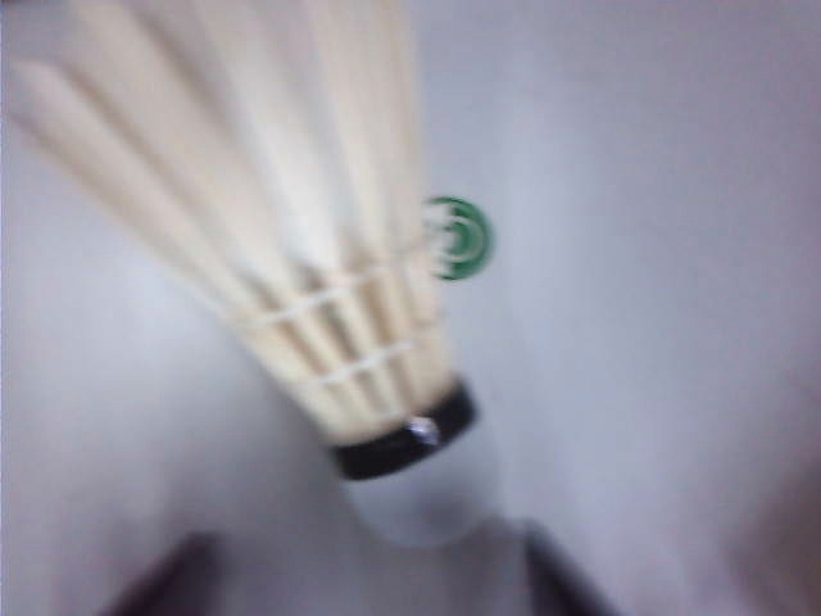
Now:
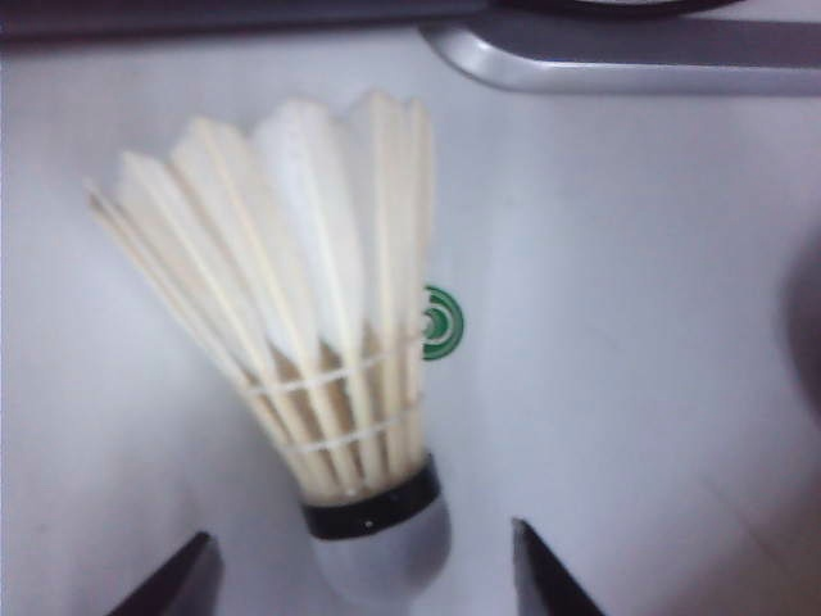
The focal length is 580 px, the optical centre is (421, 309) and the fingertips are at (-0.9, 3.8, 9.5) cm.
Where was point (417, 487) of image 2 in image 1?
[451, 412]
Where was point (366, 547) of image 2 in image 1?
[403, 482]
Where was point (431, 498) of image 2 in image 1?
[471, 423]
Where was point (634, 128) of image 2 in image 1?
out of view
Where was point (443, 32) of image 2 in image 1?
out of view
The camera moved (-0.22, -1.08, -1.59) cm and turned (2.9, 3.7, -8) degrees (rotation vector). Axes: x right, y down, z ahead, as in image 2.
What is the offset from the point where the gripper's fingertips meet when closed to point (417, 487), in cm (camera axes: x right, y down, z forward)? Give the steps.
Match in image 1: (451, 412)
Lens distortion: small
With the camera's turn undone = (451, 412) rotated by (-2.9, -3.7, 8) degrees = (397, 443)
Parallax in y = 443 - 487 = -44 px
Pixels from centre = 443 - 309 = 134 px
Depth = (focal length * move down - pixels from centre * move ahead) / parallax = (580 * (-1.08) - 134 * (-1.59)) / (-44) = (-626.4 - (-213.06)) / (-44) = -413.34 / (-44) = 9.4 cm
Right of the camera = (x - centre x) * depth / focal length = (417 - 421) * 9.4 / 580 = -0.1 cm
Down from the camera = (y - centre y) * depth / focal length = (487 - 309) * 9.4 / 580 = 2.9 cm
From the fingertips = (right, down, depth) - fingertips = (-0.1, 2.9, 9.4) - (-0.9, 3.8, 9.5) = (0.8, -0.9, -0.1) cm
Would closing now pinch that exact spot? yes
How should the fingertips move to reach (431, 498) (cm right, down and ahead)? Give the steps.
Match in image 1: (471, 423)
Lens distortion: small
With the camera's turn undone = (471, 423) rotated by (-2.9, -3.7, 8) degrees = (415, 457)
Parallax in y = 457 - 498 = -41 px
Pixels from centre = 457 - 309 = 148 px
Depth = (focal length * move down - pixels from centre * move ahead) / parallax = (580 * (-1.08) - 148 * (-1.59)) / (-41) = (-626.4 - (-235.32)) / (-41) = -391.08 / (-41) = 9.5 cm
Right of the camera = (x - centre x) * depth / focal length = (431 - 421) * 9.5 / 580 = 0.2 cm
Down from the camera = (y - centre y) * depth / focal length = (498 - 309) * 9.5 / 580 = 3.1 cm
From the fingertips = (right, down, depth) - fingertips = (0.2, 3.1, 9.5) - (-0.9, 3.8, 9.5) = (1.1, -0.7, 0.0) cm
Would closing now pinch that exact spot? yes
